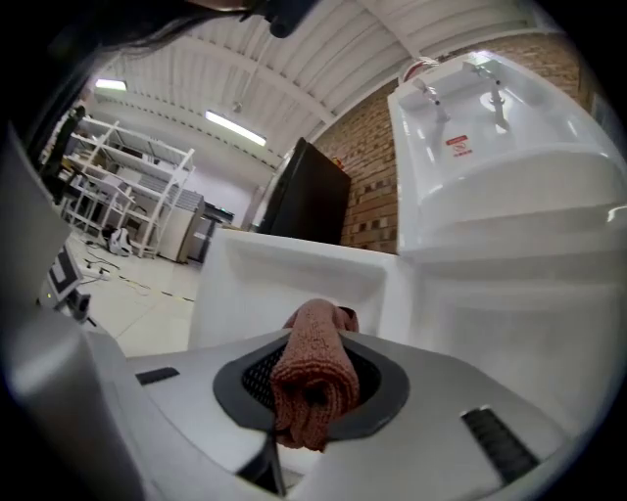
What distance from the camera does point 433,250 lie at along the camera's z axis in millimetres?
115

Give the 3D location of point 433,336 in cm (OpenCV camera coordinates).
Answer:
(12.5, 9.0, 11.8)

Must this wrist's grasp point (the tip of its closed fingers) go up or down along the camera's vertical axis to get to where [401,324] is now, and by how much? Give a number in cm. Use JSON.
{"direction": "down", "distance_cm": 2.3}

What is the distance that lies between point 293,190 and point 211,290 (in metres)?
0.546

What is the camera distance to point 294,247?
180 mm

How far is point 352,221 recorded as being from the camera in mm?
797

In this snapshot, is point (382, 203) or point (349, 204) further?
point (349, 204)

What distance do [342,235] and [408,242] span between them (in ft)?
2.274

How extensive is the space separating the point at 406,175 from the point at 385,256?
116mm

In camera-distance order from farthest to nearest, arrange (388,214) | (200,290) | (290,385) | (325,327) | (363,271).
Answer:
(388,214) > (200,290) > (363,271) > (325,327) > (290,385)

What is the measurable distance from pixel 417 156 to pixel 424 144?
0.125 ft

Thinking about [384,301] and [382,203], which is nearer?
[384,301]

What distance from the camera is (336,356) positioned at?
0.179 feet

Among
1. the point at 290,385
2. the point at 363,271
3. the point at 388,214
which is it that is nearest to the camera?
the point at 290,385

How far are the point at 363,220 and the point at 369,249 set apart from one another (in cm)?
16.4

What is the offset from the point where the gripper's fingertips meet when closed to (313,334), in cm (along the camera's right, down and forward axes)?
(0.6, -1.0, -3.7)

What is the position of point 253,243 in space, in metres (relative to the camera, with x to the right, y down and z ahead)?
(-0.086, -0.011, 0.197)

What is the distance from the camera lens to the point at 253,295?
0.213 m

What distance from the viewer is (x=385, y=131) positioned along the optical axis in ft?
2.585

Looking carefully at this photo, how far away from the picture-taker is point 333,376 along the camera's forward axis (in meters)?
0.047

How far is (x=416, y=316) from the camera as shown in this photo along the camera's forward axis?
0.425 ft

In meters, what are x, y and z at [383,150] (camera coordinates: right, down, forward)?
(0.422, -0.621, 0.758)

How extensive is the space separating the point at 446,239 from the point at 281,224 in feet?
1.859

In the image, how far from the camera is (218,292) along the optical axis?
21.0 cm

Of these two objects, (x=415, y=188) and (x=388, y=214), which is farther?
(x=388, y=214)

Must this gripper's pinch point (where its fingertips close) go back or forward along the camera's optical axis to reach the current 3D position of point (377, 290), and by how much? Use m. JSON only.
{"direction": "forward", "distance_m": 0.048}

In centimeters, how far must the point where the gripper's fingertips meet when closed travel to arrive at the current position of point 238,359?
6.0
